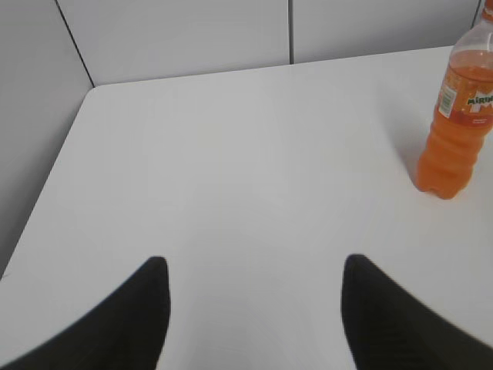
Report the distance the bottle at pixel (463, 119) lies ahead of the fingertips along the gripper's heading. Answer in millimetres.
289 mm
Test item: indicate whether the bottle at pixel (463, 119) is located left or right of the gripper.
right
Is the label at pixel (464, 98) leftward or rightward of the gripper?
right
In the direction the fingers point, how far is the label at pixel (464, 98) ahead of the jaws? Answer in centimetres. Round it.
28 cm
